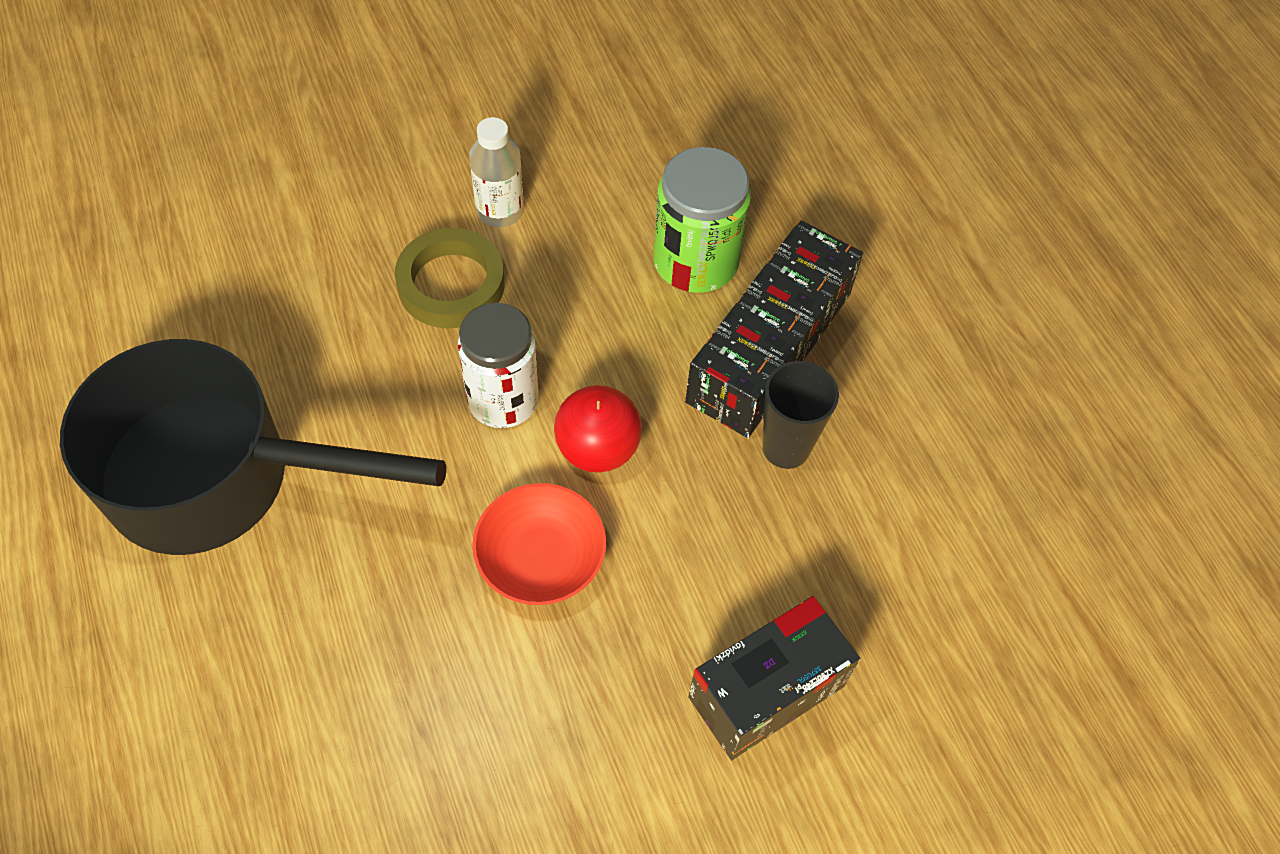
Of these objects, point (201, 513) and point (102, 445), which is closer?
point (201, 513)

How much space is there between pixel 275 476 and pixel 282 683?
188mm

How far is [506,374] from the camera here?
1.080 m

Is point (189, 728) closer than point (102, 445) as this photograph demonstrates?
Yes

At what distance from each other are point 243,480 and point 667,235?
457mm

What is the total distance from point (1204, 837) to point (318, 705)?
2.418 feet

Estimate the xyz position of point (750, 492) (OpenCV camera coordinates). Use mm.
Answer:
(103, 61, 1141)

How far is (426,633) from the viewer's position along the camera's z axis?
41.77 inches

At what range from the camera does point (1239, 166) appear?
53.78 inches

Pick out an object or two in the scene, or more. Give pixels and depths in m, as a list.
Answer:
- box (772, 677): 0.975 m

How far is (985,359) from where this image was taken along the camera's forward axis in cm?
122.4

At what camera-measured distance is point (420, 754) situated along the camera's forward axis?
1009mm

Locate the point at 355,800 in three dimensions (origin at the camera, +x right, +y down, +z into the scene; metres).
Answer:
(-0.230, 0.302, 0.989)

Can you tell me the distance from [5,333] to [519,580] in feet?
1.883

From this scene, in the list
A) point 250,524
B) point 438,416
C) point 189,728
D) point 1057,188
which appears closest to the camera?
point 189,728

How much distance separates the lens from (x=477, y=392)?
1112mm

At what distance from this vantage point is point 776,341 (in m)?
1.139

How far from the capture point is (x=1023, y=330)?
124.4 centimetres
